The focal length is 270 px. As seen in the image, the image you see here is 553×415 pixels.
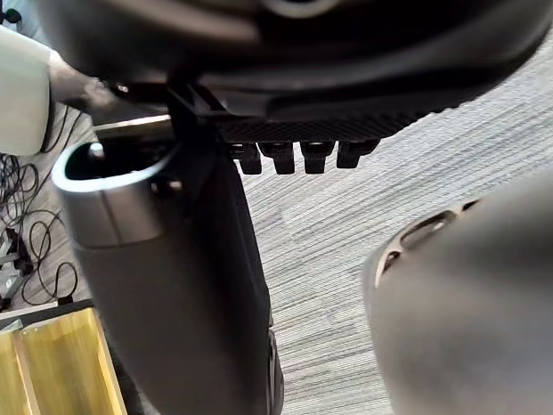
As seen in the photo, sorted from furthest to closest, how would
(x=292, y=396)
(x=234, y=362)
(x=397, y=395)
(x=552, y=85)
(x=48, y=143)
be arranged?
1. (x=48, y=143)
2. (x=292, y=396)
3. (x=552, y=85)
4. (x=397, y=395)
5. (x=234, y=362)

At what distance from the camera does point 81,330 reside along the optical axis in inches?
28.69

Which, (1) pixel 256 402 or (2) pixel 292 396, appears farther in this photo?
(2) pixel 292 396

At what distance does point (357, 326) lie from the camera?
1.758ft

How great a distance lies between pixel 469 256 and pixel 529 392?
5.7 centimetres

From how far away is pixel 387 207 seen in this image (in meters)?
0.52

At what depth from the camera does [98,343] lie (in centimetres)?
72.7

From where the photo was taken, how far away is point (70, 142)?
94.3 cm

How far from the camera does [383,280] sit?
6.56 inches

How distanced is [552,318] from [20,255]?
1433 mm

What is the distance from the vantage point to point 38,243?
1.00m

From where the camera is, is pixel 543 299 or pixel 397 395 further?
pixel 397 395

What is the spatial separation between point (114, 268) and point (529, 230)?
0.568 feet

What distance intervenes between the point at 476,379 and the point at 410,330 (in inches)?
1.18

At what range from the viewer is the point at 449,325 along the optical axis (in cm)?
9.4

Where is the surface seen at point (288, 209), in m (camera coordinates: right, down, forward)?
(0.028, 0.005, 0.609)

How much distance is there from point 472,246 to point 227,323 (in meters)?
0.13

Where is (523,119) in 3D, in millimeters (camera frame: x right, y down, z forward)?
(408, -145, 429)

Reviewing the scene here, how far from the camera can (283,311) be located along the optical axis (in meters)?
0.61

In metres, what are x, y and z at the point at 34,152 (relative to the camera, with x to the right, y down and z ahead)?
(-0.887, -0.201, 1.004)

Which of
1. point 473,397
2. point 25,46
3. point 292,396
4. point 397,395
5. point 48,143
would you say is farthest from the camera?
point 48,143

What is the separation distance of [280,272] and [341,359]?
8.49 inches

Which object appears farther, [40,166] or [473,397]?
[40,166]
